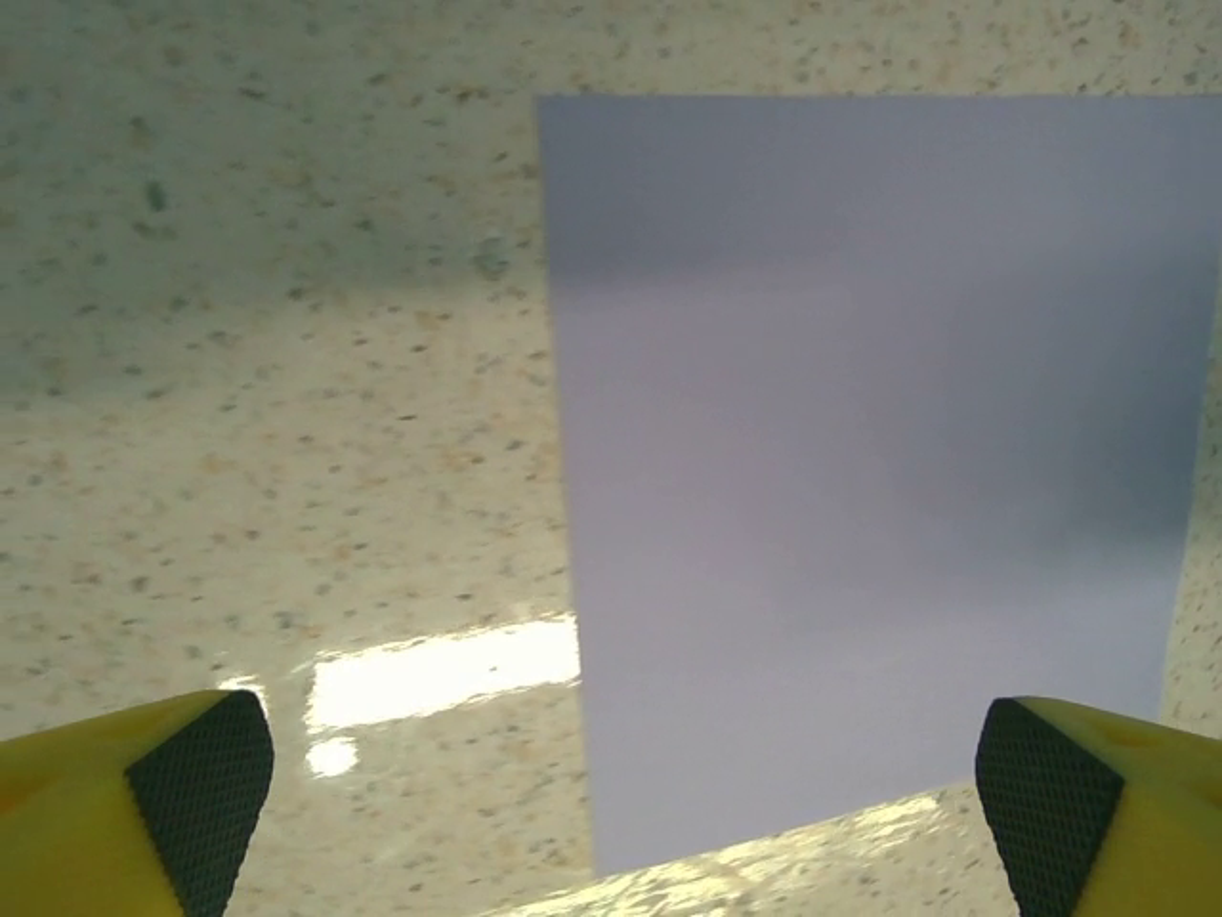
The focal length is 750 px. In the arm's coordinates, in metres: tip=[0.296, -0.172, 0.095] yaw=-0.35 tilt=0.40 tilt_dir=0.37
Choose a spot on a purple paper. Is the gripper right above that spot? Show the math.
Purple paper: at (881, 342)
Going straight down, the gripper lands at: (511, 532)
Gap right in the picture ≈ 0.095 m
Gap up in the picture ≈ 0.042 m
Picture right, in the arm's axes = (cos(yaw), sin(yaw)) = (cos(-0.35), sin(-0.35)) = (0.939, -0.343)
Picture up, in the arm's axes = (-sin(yaw), cos(yaw)) = (0.343, 0.939)
Move = gap right × picture right + gap up × picture up = 0.095 × (0.939, -0.343) + 0.042 × (0.343, 0.939) = (0.104, 0.007) m
Target = tip + move = (0.296, -0.172) + (0.104, 0.007) = (0.400, -0.165) m
Length of the move = √(0.104² + 0.007²) = 0.104 m
Lined up (within 0.02 m)? 0.104 ≥ 0.02, so no
